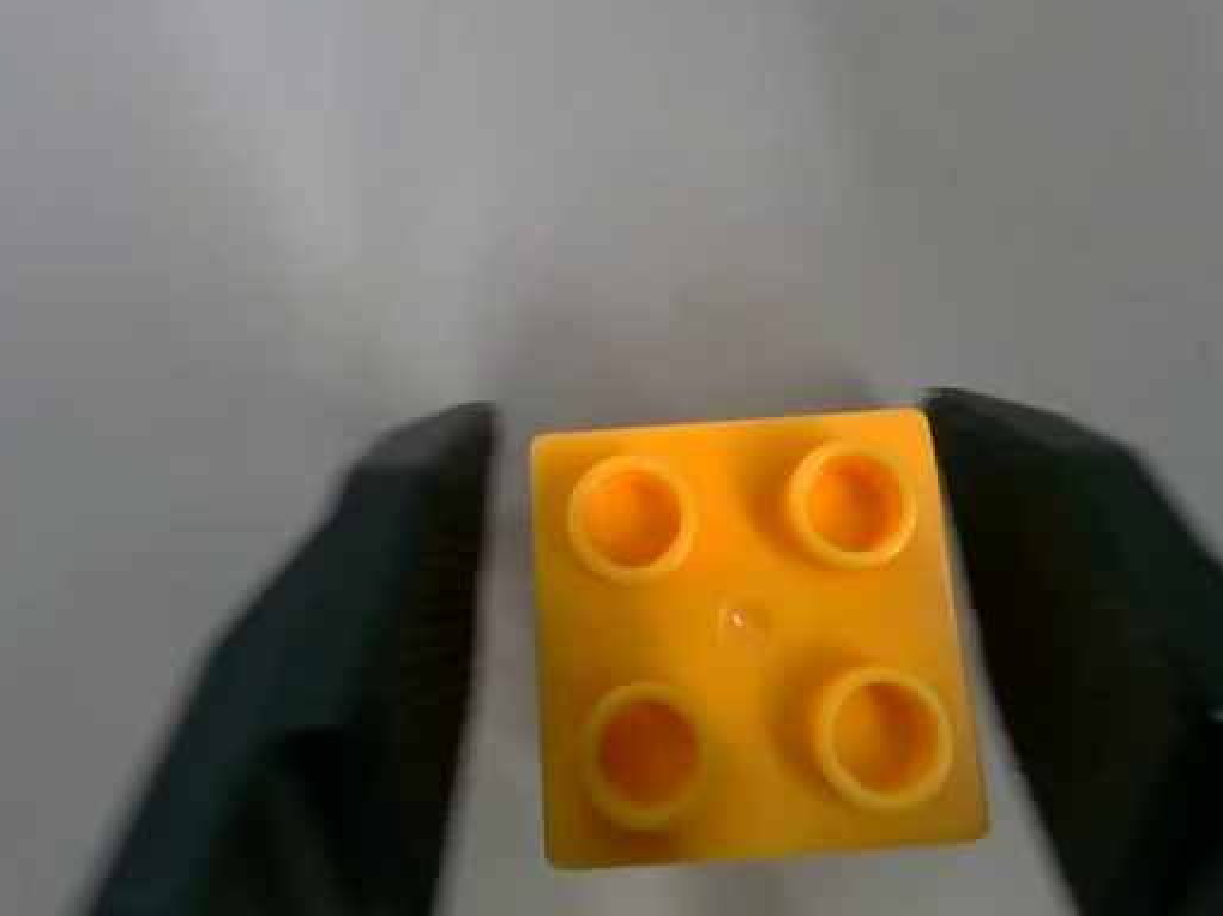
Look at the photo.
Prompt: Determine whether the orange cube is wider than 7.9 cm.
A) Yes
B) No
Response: B)

